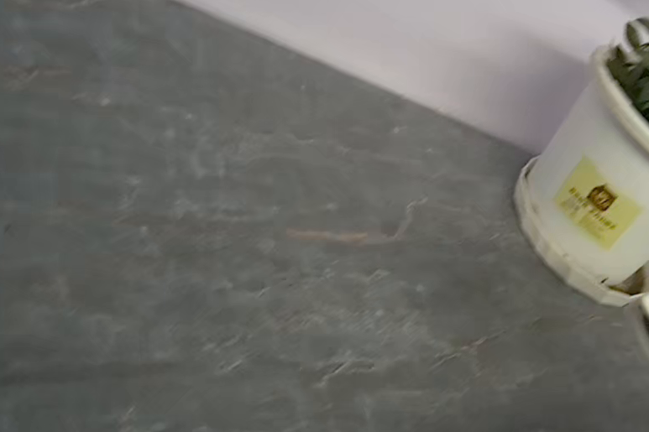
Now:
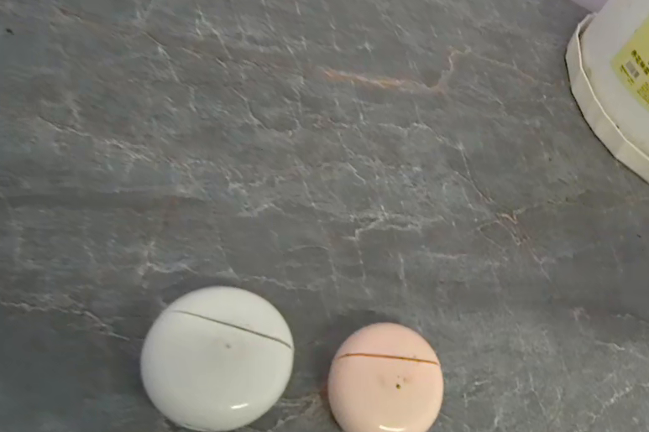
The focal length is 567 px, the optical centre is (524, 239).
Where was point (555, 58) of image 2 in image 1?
[504, 198]
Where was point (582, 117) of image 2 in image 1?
[532, 249]
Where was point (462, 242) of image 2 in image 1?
[424, 377]
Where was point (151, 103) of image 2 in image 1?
[134, 278]
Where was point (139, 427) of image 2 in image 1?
out of view
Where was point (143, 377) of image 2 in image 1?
out of view
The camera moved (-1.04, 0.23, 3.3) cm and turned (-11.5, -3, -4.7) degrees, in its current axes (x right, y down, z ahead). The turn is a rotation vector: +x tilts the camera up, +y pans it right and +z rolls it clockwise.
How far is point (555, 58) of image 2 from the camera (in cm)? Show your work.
Same point in image 1: (504, 198)
Lens distortion: small, but non-square pixels can throw off triangulation
Estimated depth ≈ 46.7 cm
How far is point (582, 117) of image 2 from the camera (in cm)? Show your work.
Same point in image 1: (532, 249)
Lens distortion: small, but non-square pixels can throw off triangulation
Estimated depth ≈ 45.1 cm
